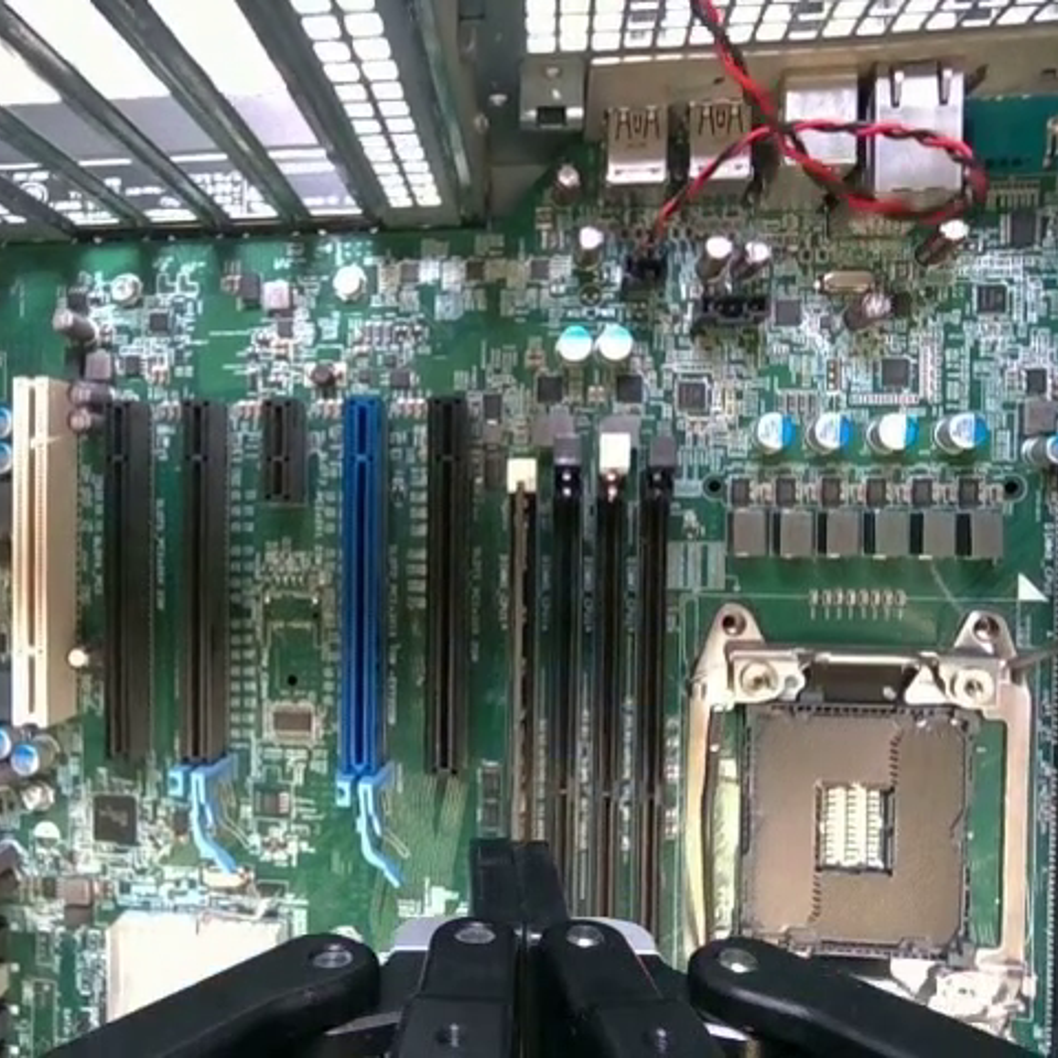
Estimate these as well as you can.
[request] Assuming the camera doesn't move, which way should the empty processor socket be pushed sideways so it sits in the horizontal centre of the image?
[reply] left
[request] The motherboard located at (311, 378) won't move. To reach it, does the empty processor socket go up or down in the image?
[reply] up
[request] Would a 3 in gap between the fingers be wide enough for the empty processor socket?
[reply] yes
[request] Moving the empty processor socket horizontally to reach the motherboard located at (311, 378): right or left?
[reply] left
